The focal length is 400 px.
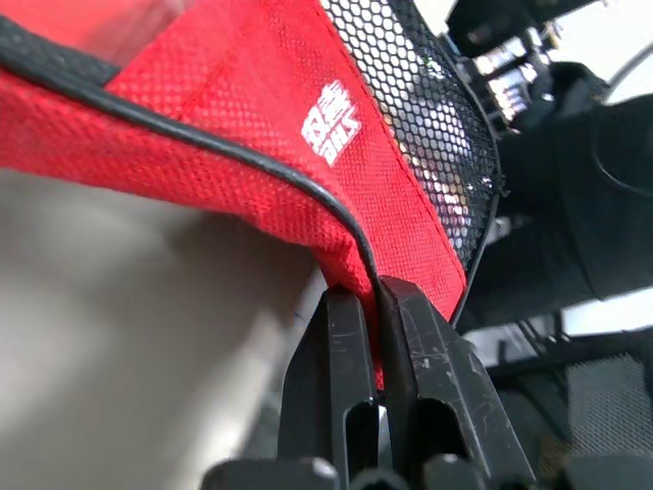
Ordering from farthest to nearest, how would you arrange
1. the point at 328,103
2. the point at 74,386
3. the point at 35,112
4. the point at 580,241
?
the point at 580,241
the point at 328,103
the point at 74,386
the point at 35,112

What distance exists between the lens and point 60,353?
8.3 centimetres

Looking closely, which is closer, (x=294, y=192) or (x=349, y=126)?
(x=294, y=192)

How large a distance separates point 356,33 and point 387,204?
0.199 feet

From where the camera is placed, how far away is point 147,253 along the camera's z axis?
0.097m

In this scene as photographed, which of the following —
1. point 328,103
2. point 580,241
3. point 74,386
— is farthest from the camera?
point 580,241

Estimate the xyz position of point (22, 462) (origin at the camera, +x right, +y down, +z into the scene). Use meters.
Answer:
(-0.058, 0.041, 0.076)

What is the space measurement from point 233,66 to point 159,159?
0.078 ft

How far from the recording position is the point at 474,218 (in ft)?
0.538

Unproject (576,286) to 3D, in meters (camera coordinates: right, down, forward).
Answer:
(0.402, 0.063, 0.643)

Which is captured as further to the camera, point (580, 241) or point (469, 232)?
point (580, 241)

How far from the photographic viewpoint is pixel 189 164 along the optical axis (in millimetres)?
62

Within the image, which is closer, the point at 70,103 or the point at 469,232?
the point at 70,103

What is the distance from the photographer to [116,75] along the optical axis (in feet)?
0.205

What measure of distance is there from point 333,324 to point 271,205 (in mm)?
24

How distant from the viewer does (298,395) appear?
0.063 meters

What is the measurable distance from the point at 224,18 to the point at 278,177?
0.041m

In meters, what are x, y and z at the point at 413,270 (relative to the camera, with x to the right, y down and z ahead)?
(0.028, 0.007, 0.129)

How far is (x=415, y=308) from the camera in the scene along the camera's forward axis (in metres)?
0.076

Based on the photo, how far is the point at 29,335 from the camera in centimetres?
8.0

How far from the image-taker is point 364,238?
0.083m

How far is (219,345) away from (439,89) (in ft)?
0.422
